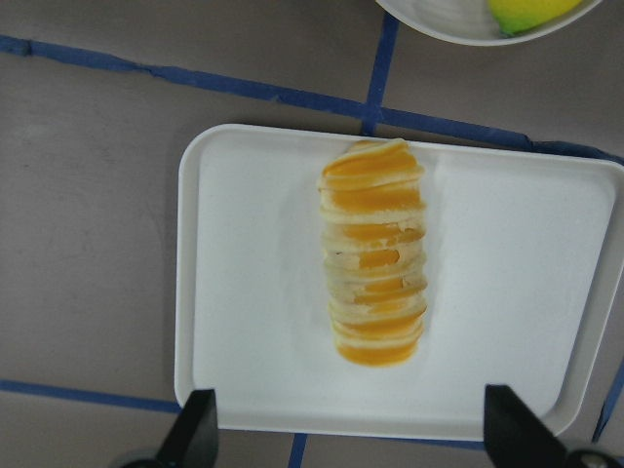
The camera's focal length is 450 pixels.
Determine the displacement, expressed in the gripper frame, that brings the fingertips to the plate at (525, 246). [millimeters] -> 136 millimetres right; 35 millimetres up; 161 millimetres forward
